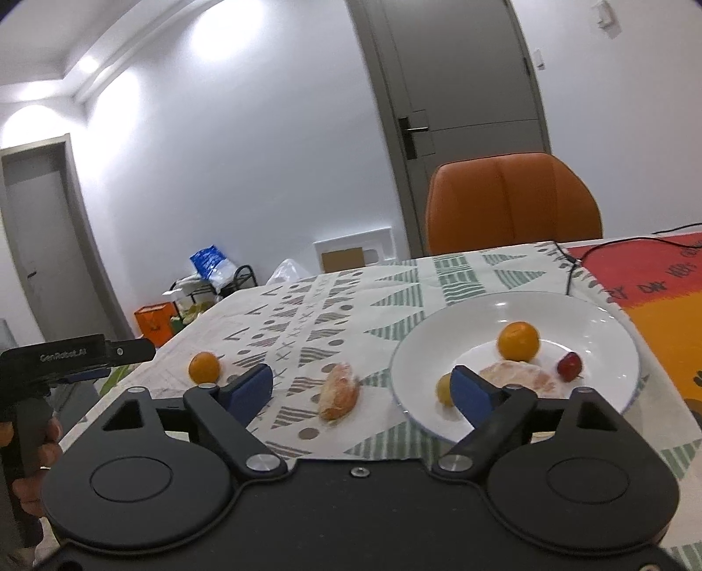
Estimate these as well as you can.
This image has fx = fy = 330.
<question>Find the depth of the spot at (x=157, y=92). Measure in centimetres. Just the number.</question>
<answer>167</answer>
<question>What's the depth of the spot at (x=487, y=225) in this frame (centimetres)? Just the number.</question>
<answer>77</answer>
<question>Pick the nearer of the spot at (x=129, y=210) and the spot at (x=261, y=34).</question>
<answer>spot at (x=261, y=34)</answer>
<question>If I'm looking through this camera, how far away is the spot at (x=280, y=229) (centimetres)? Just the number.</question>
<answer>193</answer>
